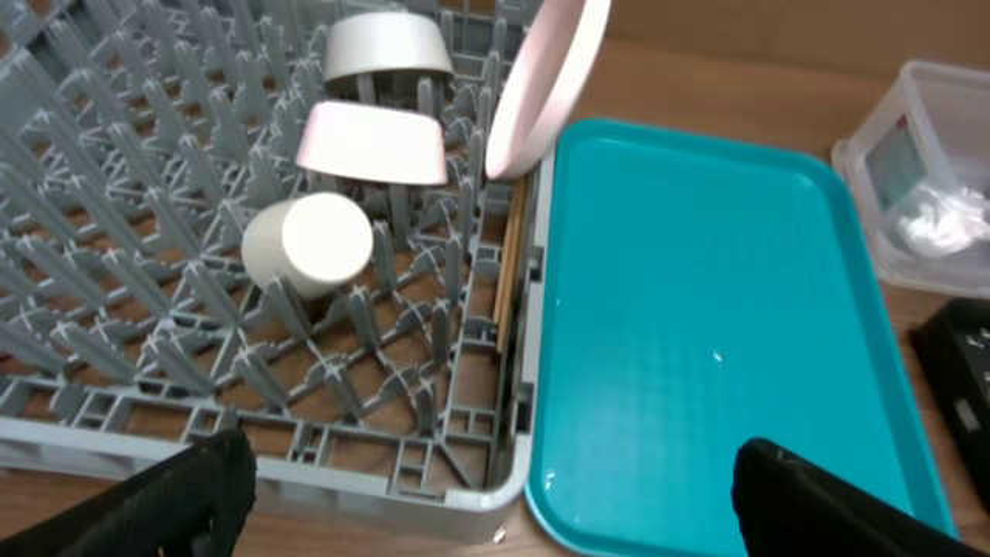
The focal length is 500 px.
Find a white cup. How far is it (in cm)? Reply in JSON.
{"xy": [307, 240], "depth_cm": 30.2}
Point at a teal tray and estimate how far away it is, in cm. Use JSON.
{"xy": [720, 345], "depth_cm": 41.6}
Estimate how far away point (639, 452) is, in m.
0.363
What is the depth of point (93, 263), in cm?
39.2
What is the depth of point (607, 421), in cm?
37.3
